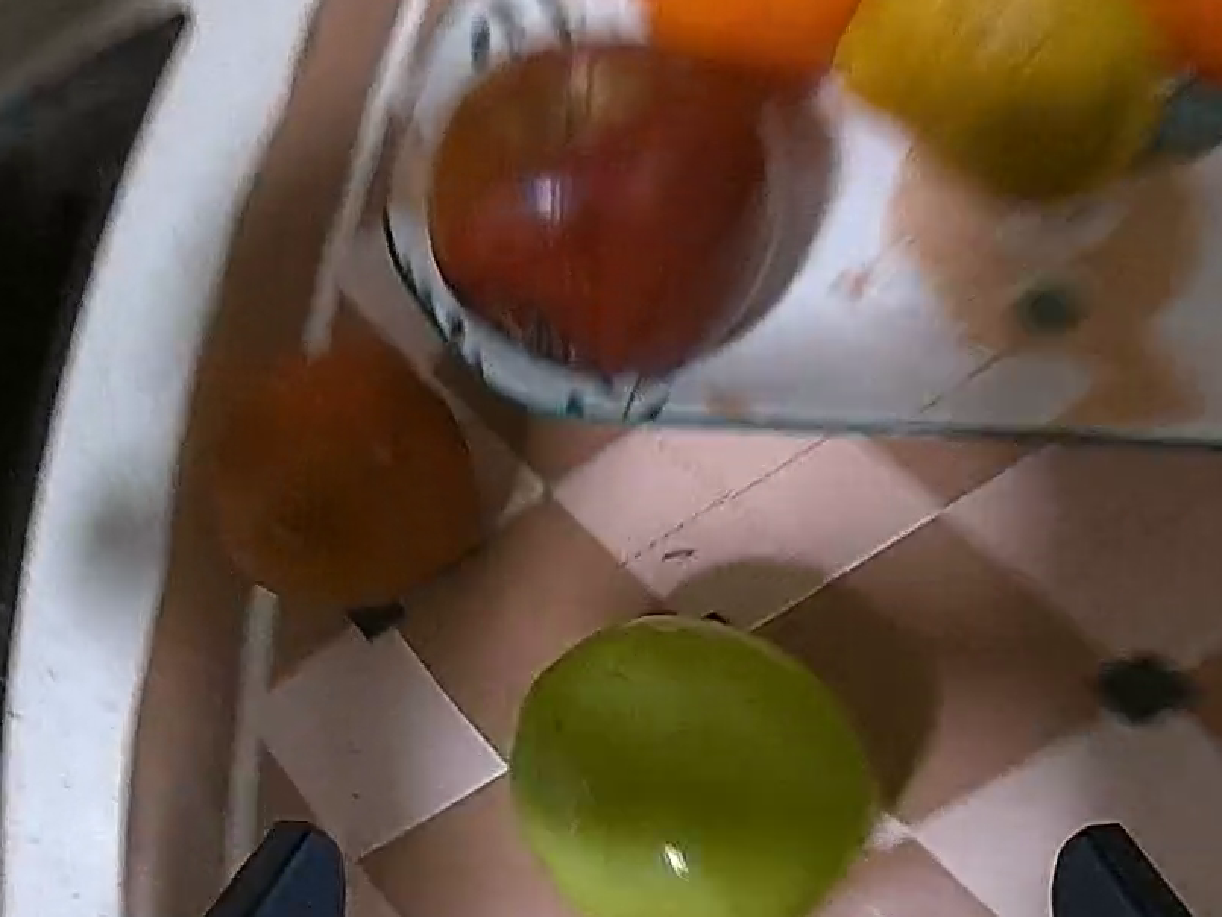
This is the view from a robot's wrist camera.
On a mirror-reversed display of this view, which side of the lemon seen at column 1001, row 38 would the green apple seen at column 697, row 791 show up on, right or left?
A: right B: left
A: right
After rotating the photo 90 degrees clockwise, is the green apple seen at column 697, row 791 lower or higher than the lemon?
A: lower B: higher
B: higher
